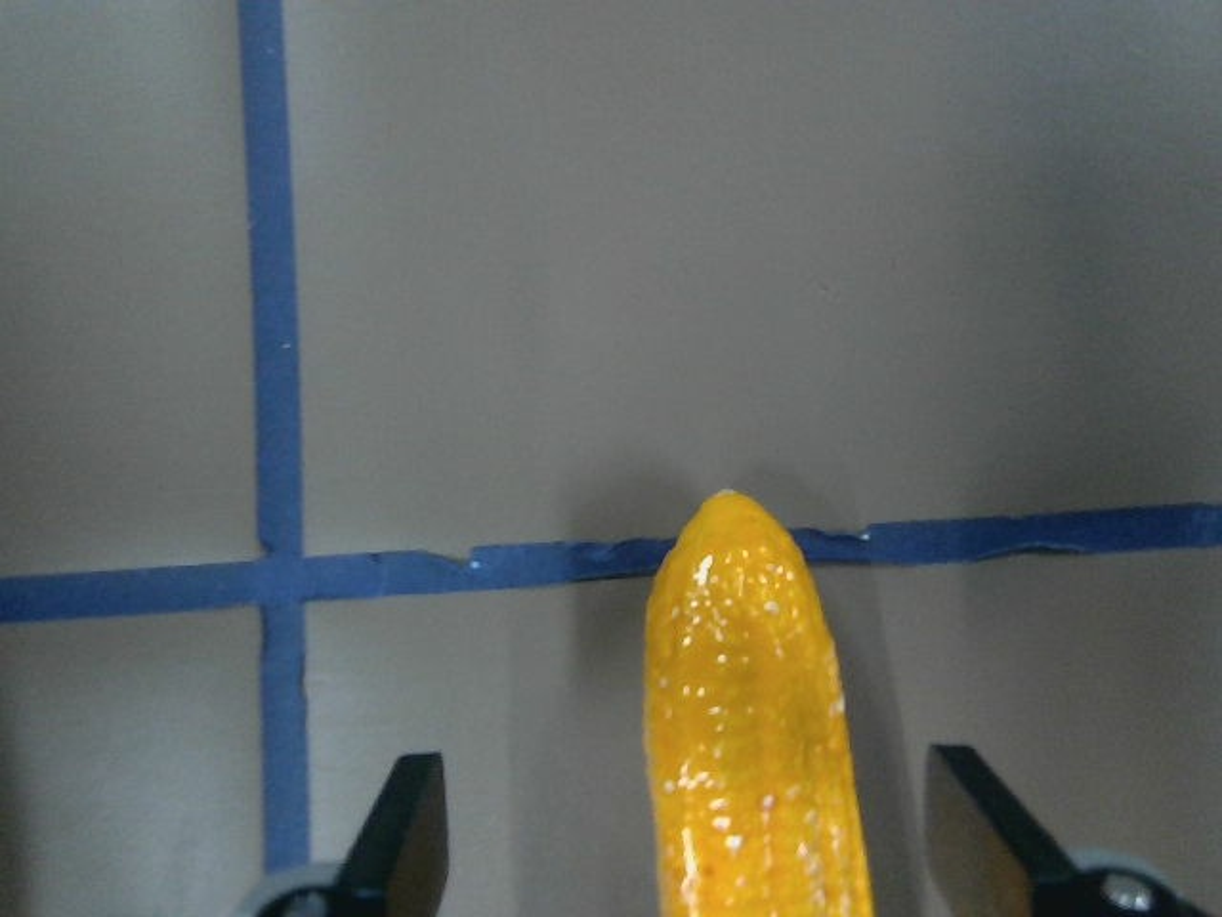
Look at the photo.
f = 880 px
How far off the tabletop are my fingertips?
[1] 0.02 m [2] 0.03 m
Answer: [2]
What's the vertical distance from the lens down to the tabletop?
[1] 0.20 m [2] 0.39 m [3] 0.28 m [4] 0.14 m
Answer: [1]
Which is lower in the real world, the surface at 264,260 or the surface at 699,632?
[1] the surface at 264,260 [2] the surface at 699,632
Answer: [1]
